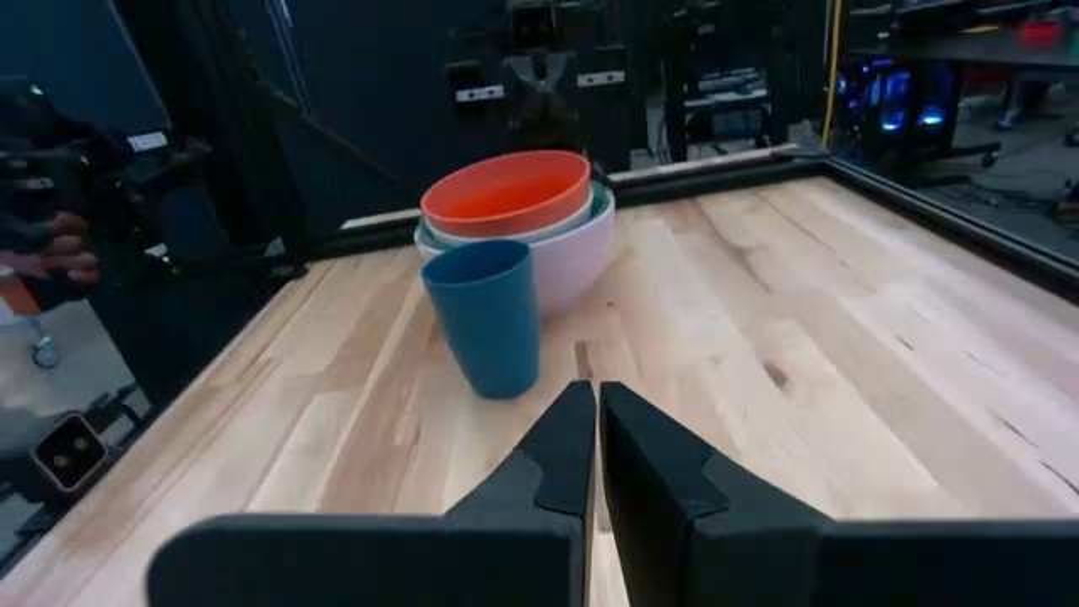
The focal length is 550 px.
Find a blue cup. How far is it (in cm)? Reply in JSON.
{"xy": [503, 311], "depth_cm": 36.5}
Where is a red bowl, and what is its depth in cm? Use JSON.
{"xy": [515, 193], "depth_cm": 54.1}
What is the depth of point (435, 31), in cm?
139.3
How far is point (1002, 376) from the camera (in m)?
0.34
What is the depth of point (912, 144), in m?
3.48
